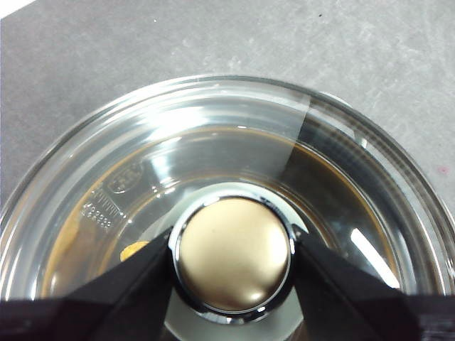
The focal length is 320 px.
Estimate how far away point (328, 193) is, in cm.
19.3
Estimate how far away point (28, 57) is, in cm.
39.7
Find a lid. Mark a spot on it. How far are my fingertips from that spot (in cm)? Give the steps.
Where the fingertips would meet: pixel (232, 236), depth ~ 13.3 cm
Lid: pixel (175, 138), depth ~ 19.6 cm
Ahead = object depth - fingertip depth = 19.6 - 13.3 = 6.3 cm
Right of the fingertips ~ -3.4 cm
Down from the fingertips ~ -4.7 cm
Distance = sqrt(ahead**2 + right**2 + down**2) = sqrt(6.3**2 + (-3.4)**2 + (-4.7)**2) = 8.6 cm
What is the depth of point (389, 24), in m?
0.45
